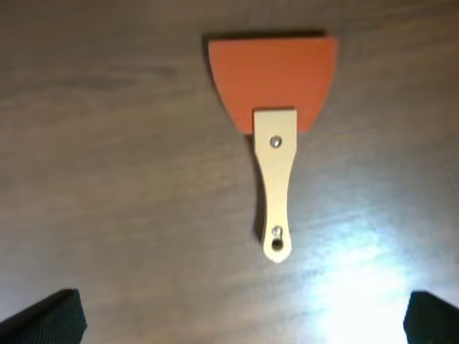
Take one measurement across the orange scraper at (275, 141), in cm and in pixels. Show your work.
True size: about 18.2 cm
Opposite edges: (272, 39), (279, 261)
Size in pixels = sqrt((279 - 272)^2 + (261 - 39)^2) = 222 px
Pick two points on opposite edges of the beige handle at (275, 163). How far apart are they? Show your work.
True size: about 12.8 cm
Opposite edges: (275, 110), (275, 261)
Size in pixels = 261 - 110 = 151 px
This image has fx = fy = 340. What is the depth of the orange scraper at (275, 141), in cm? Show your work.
Depth = focal length * true size / size in pixels = 340 * 18.2 / 222 = 27.9 cm
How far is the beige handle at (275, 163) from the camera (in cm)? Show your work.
Depth = focal length * true size / size in pixels = 340 * 12.8 / 151 = 28.8 cm
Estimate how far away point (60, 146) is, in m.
0.277
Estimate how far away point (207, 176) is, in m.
0.289
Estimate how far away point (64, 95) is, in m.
0.269
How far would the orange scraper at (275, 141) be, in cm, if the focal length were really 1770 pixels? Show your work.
Depth = focal length * true size / size in pixels = 1770 * 18.2 / 222 = 145.1 cm
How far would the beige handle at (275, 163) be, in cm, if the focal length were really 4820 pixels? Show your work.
Depth = focal length * true size / size in pixels = 4820 * 12.8 / 151 = 408.6 cm
